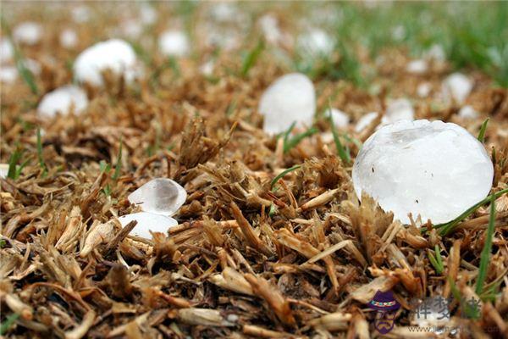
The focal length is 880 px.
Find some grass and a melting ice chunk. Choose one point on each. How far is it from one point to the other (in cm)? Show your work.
Grass: pixel (486, 250), depth: about 23.4 cm
Melting ice chunk: pixel (422, 169), depth: about 25.5 cm
Gap across the image: about 2.5 cm
Depth gap = 25.5 - 23.4 = 2.1 cm
Distance = sqrt(gap across the image^2 + depth gap^2) = sqrt(2.5^2 + 2.1^2) = 3.3 cm
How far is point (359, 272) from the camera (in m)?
0.255
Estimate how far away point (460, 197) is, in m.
0.256
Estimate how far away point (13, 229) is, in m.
0.285
